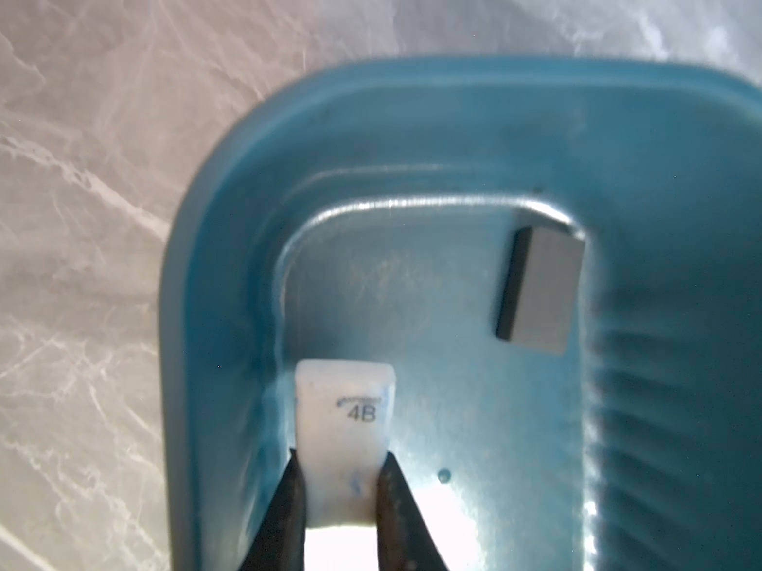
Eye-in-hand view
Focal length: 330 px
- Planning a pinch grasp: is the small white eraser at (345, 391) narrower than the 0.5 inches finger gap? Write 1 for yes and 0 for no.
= 0
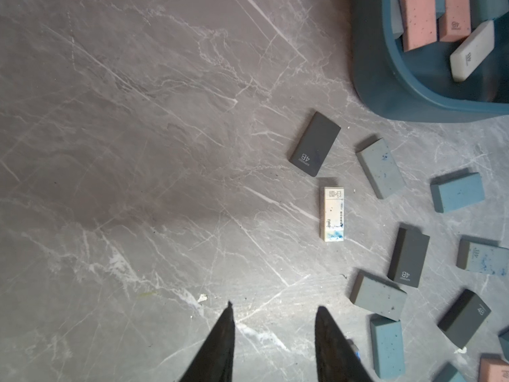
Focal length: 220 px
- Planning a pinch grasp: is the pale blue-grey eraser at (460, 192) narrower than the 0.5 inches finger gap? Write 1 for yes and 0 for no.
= 0
